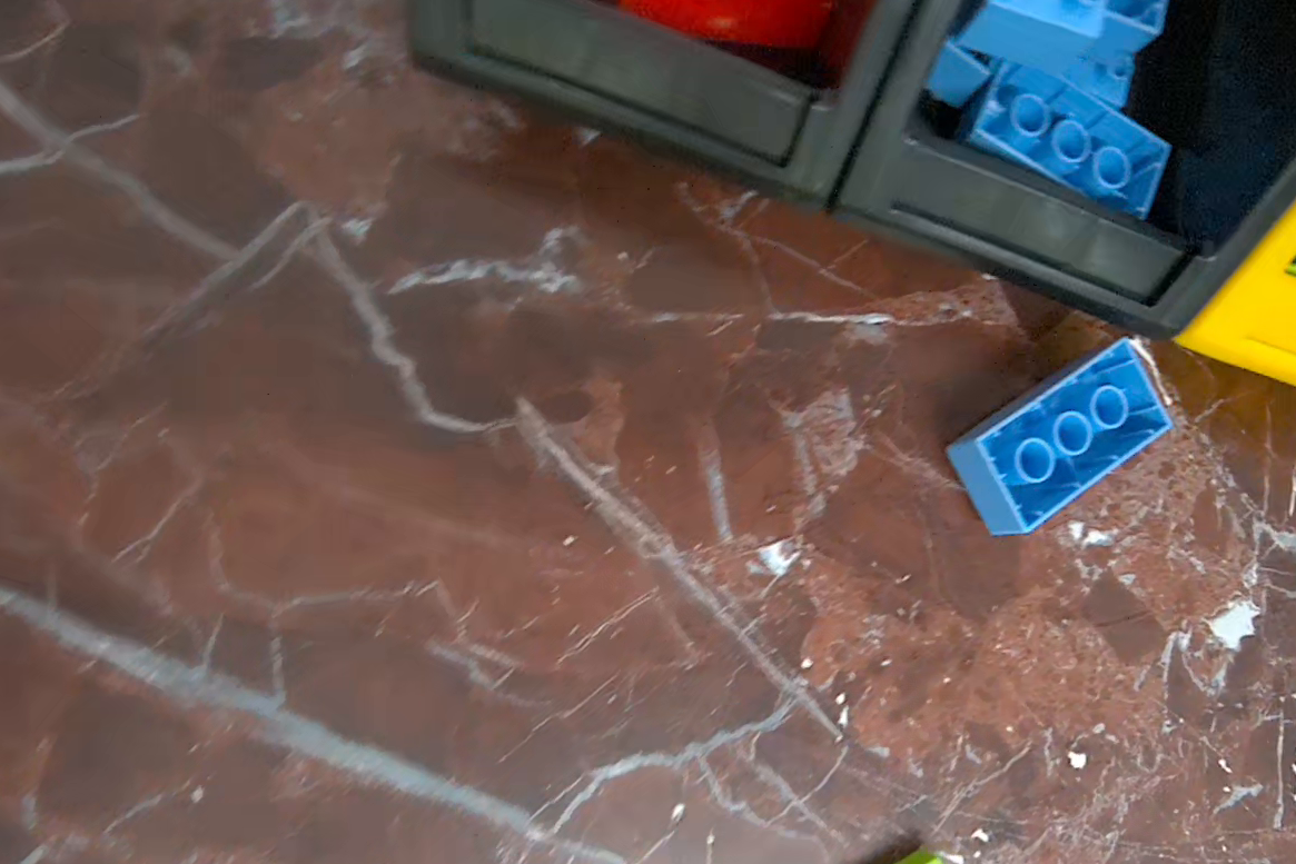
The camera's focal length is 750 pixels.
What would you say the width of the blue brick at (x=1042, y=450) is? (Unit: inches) About 1.3 in, judging by the image.
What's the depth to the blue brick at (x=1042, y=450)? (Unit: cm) Looks like 23.6 cm.
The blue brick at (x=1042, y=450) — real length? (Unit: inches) 2.8 in.
